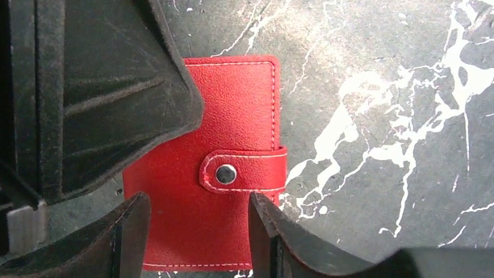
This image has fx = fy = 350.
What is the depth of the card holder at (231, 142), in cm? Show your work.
Real span ≈ 10.3 cm
Opposite edges: (203, 57), (206, 270)
Span in the image = √((206 - 203)² + (270 - 57)²) = 213 px
Distance from the camera = focal length × real span / span in the image = 350 × 10.3 / 213 = 16.9 cm
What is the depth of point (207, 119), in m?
0.159
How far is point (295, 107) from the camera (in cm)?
17.6
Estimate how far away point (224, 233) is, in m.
0.171
